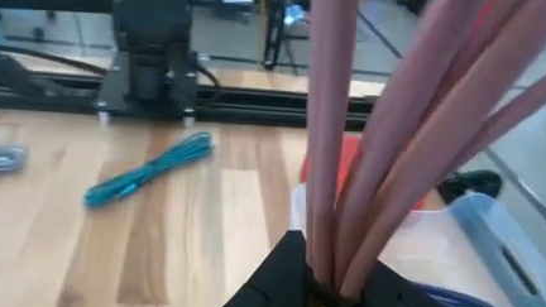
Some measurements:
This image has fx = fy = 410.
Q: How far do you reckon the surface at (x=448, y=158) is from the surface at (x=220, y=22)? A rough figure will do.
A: 359 cm or so.
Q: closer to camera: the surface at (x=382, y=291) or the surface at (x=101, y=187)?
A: Looks like the surface at (x=382, y=291).
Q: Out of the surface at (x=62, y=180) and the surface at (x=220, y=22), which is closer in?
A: Pretty sure it's the surface at (x=62, y=180).
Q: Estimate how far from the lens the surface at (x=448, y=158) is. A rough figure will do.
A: It's roughly 7 cm from the lens.
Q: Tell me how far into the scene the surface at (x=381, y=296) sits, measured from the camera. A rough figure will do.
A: Maybe 7 cm.
